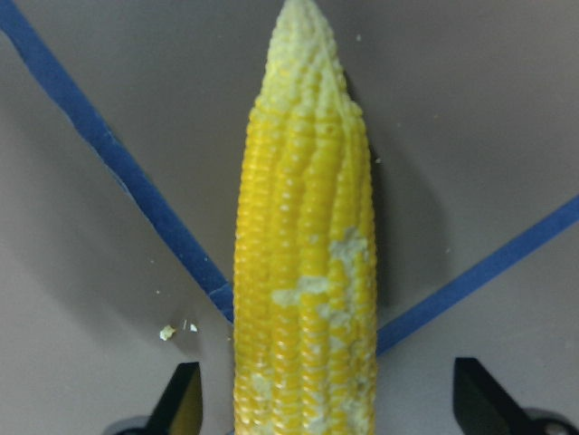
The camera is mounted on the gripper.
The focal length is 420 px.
Q1. For this image, determine the depth of point (x=119, y=212). Measure in centimetres. Number only.
A1. 15.6

Q2. whether point (x=273, y=325) is farther from the viewer than point (x=4, y=242)
(Y/N)
A2. N

Q3. Work out how far point (x=435, y=61) is from point (x=490, y=339). Measure in centimetres. Number only.
A3. 11.8

Q4. point (x=435, y=61) further than 8cm from cam
(Y/N)
A4. Y

Q5. How far is point (x=466, y=125) from where the picture was taken (centimetres)? Number only.
A5. 16.2

